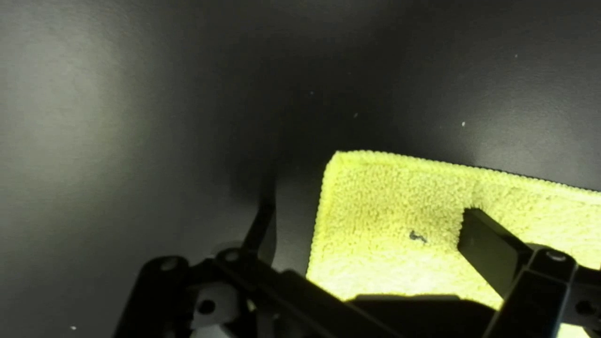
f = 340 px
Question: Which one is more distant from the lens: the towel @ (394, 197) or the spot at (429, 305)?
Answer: Farther: the towel @ (394, 197)

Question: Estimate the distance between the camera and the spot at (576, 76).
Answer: Close to 0.141m.

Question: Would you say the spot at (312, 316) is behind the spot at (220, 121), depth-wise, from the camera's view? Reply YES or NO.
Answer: NO

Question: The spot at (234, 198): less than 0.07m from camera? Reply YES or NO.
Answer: NO

